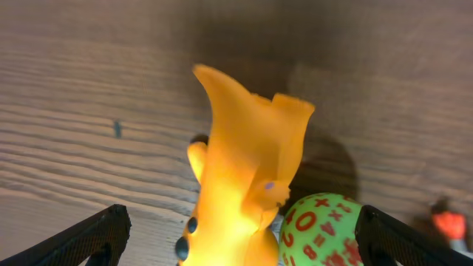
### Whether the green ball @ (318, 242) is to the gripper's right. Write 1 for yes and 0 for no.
1

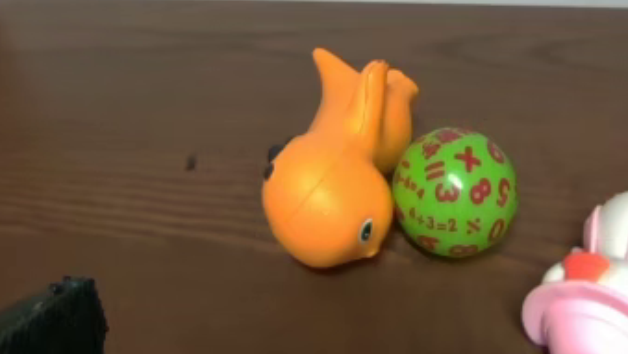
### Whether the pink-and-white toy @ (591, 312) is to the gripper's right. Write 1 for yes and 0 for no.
1

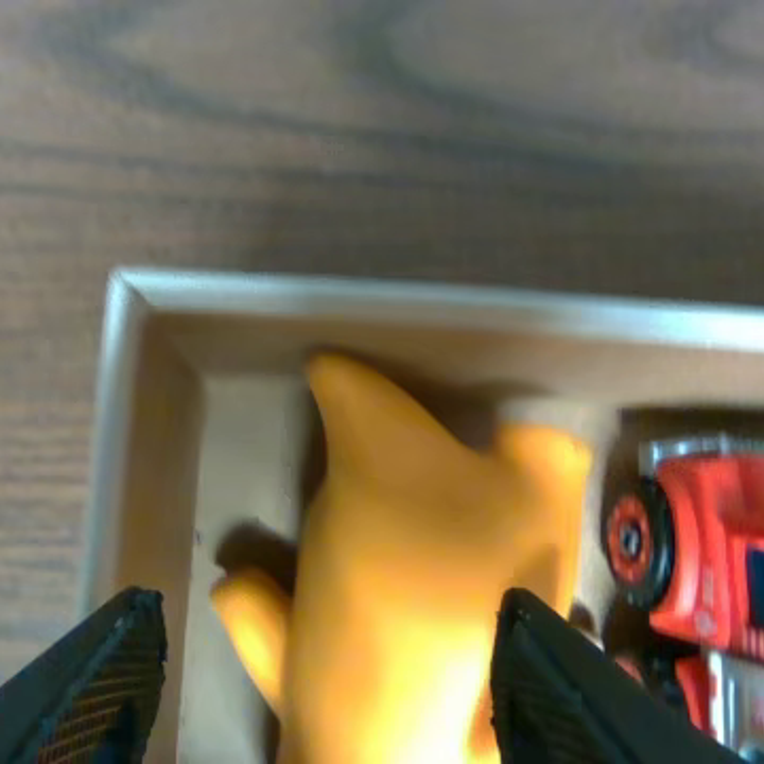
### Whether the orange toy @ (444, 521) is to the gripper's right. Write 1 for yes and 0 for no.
1

